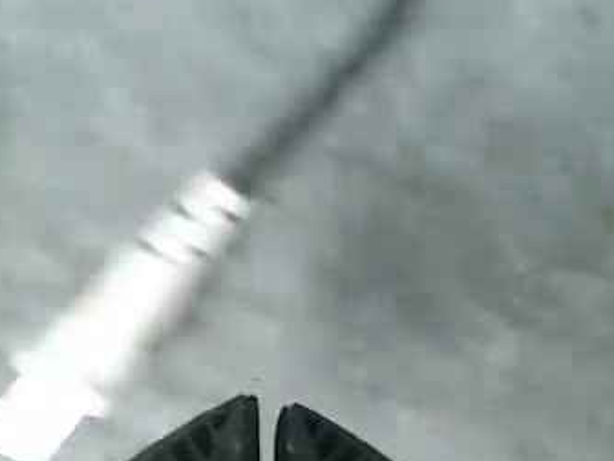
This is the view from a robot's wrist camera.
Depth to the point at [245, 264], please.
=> around 14.1 cm
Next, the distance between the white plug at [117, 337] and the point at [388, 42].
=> around 6.7 cm
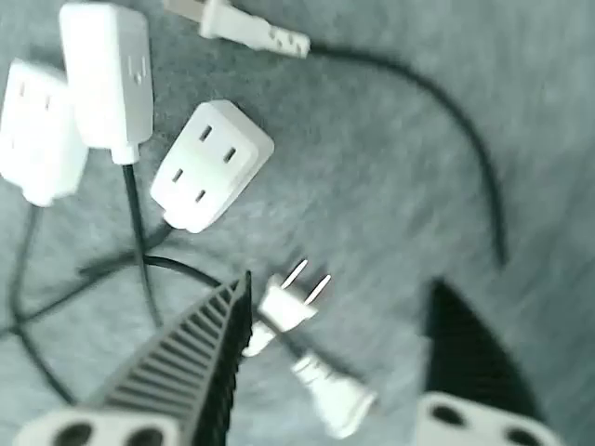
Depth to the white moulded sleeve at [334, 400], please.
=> around 19.1 cm
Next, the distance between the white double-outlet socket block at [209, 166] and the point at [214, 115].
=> around 1.8 cm
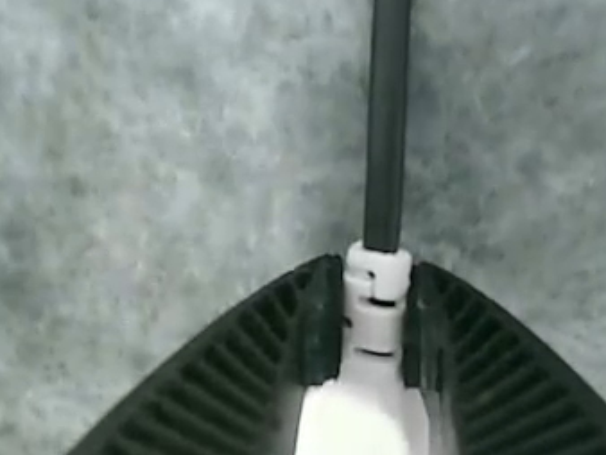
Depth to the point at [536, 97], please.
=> around 11.8 cm
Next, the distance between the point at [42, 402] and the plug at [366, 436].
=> around 5.6 cm
